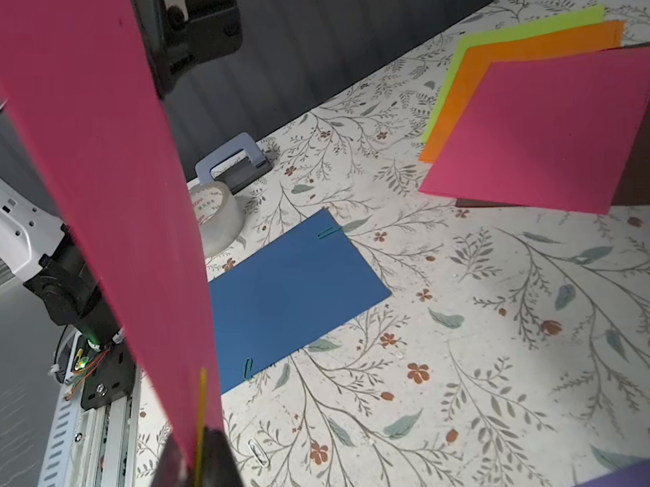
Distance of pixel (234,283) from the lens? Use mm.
515 millimetres
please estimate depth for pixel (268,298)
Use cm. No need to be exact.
48 centimetres
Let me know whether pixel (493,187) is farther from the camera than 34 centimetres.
yes
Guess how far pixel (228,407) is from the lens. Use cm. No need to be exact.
41 centimetres
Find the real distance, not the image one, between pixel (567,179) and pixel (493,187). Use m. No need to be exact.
0.05 metres
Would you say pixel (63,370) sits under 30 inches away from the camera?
yes
